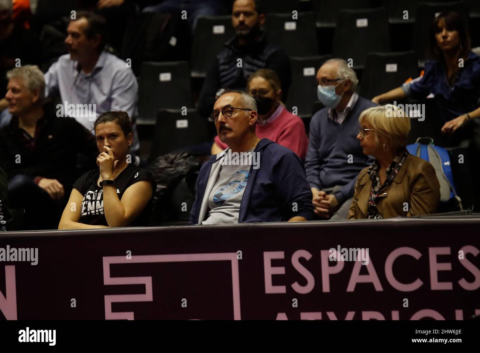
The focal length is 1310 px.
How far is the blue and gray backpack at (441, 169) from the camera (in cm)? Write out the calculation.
Endpoints: (420, 137), (460, 210)
Physical size ≈ 43.6 cm
Apparent size = √((460 - 420)² + (210 - 137)²) = 83 px
Distance from the camera = focal length × physical size / apparent size = 1310 × 43.6 / 83 = 688.1 cm
